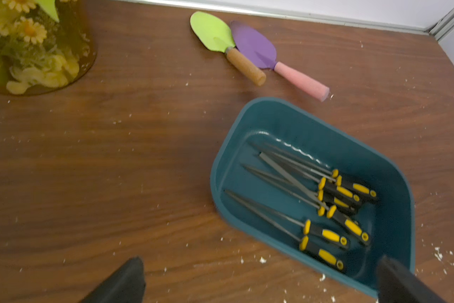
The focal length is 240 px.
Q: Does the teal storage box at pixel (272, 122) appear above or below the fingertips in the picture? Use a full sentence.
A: In the picture, the teal storage box at pixel (272, 122) is above the fingertips.
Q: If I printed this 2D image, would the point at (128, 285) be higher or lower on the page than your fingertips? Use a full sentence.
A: In the 2D image, the point at (128, 285) appears lower than the fingertips.
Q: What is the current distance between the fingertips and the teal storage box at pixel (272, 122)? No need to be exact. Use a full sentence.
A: The Euclidean distance from the gripper fingertips to the teal storage box is 10 inches.
